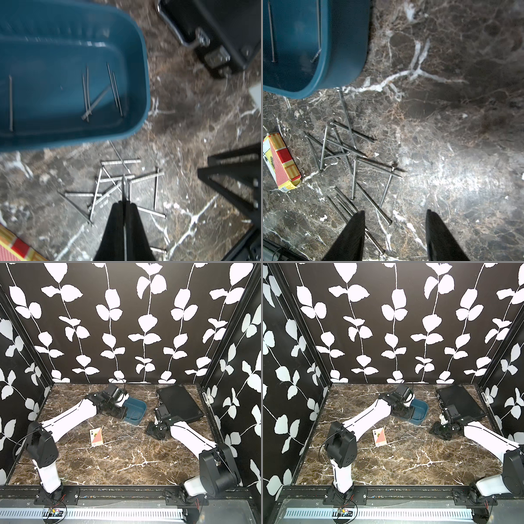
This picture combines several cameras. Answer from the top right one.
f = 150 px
how much do we shift the wrist sideways to center the fingers on the playing-card pack at (280, 161)
Left by 214 mm

Looking down the gripper's axis, how far ahead of the tips is the playing-card pack at (280, 161)?
160 mm

